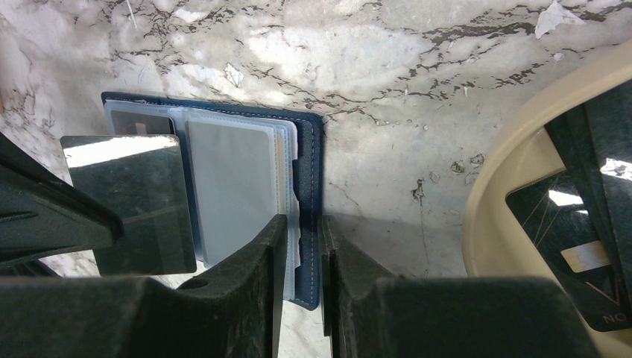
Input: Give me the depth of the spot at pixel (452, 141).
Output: About 11.3 cm from the camera.
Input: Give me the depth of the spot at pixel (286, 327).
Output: About 19.4 cm from the camera.
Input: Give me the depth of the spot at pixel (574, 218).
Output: About 9.7 cm from the camera.
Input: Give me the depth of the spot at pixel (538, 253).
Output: About 10.5 cm from the camera.
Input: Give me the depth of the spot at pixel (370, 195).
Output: About 13.7 cm from the camera.
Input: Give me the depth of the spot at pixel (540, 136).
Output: About 9.6 cm from the camera.
